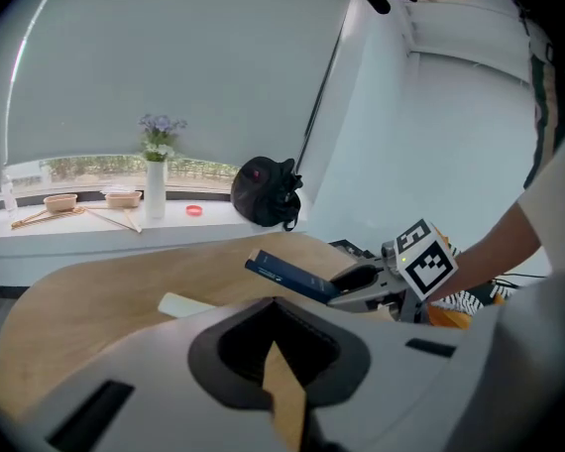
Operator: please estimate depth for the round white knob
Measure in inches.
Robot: Not in the image
Operator: Give a pixel on the black backpack, and its distance along the optical axis in inches.
Robot: (266,192), 26.8 inches
Operator: Give an estimate of the distance between point (318,218) and point (307,176). Measure in inches.
Robot: 13.1
